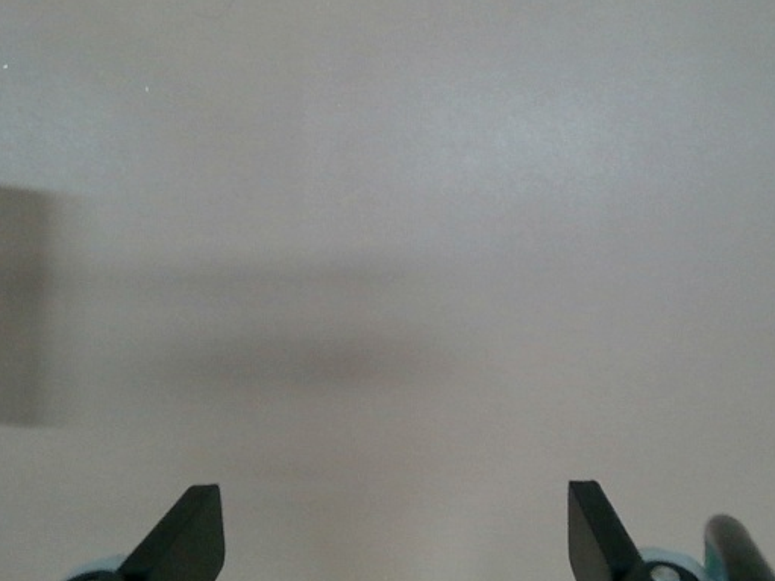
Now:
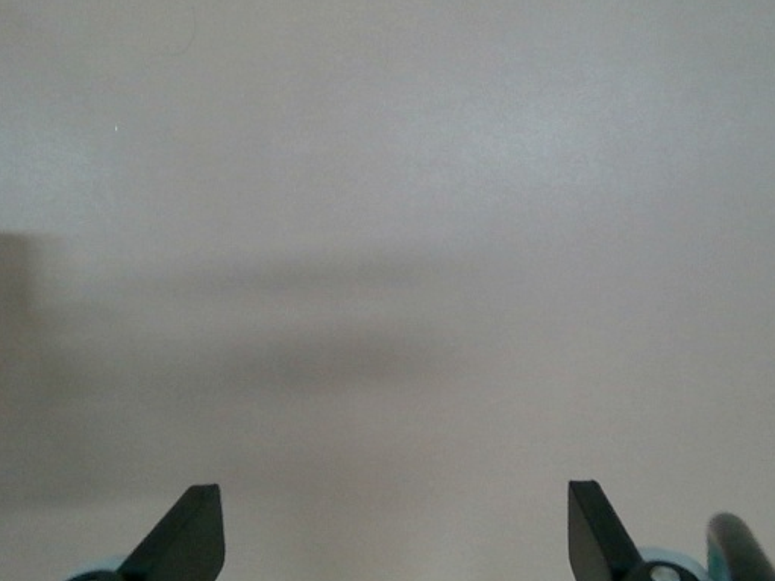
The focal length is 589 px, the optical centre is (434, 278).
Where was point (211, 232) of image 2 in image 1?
[238, 201]
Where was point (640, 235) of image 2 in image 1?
[668, 230]
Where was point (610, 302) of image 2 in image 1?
[634, 295]
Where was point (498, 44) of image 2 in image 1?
[540, 30]
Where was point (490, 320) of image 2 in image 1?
[515, 306]
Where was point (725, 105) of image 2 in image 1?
[759, 105]
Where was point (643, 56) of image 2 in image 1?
[682, 52]
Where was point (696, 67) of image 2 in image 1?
[734, 66]
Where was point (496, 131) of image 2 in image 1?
[533, 116]
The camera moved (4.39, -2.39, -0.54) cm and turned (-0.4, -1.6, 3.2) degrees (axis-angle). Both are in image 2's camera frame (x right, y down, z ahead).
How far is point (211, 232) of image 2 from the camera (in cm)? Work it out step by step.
In image 1: (238, 201)
Lens distortion: small
With the camera's turn undone = (238, 201) rotated by (0.4, 1.6, -3.2) degrees = (252, 208)
Disparity in x = 252 - 211 = 41 px
Pixels from centre = 252 - 434 = -182 px
Depth = (focal length * move right - pixels from centre * move ahead) / disparity = (589 * 4.39 - (-182) * (-0.54)) / 41 = (2585.71 - 98.28) / 41 = 2487.43 / 41 = 60.7 cm
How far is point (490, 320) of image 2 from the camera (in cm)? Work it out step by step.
In image 1: (515, 306)
Lens distortion: small
With the camera's turn undone = (515, 306) rotated by (0.4, 1.6, -3.2) degrees = (533, 297)
Disparity in x = 533 - 490 = 43 px
Pixels from centre = 533 - 434 = 99 px
Depth = (focal length * move right - pixels from centre * move ahead) / disparity = (589 * 4.39 - 99 * (-0.54)) / 43 = (2585.71 - (-53.46)) / 43 = 2639.17 / 43 = 61.4 cm
